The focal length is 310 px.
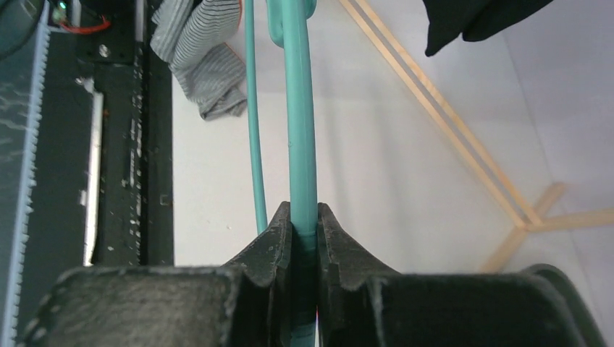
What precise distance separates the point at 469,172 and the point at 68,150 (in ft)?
2.052

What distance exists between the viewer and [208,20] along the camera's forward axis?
338 mm

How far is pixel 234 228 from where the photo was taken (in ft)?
1.403

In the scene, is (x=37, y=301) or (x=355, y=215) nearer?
(x=37, y=301)

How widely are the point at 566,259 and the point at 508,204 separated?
6.09 inches

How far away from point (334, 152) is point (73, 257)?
1.216 feet

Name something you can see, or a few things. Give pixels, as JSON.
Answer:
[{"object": "teal hanger", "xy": [300, 108]}]

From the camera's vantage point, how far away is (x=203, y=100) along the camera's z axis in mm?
443

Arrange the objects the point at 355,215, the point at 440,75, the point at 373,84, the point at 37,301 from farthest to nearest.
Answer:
the point at 440,75 → the point at 373,84 → the point at 355,215 → the point at 37,301

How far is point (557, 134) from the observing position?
614 mm

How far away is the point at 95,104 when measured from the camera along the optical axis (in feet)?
1.375

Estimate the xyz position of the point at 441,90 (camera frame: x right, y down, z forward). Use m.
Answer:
(0.258, -0.162, 0.607)

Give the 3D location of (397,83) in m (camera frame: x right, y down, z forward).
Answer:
(0.164, -0.169, 0.582)

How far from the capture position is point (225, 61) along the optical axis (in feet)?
1.521

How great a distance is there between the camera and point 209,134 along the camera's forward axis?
0.454 m

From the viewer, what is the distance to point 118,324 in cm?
3.2

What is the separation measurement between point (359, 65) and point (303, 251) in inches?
20.46

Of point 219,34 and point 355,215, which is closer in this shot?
point 219,34
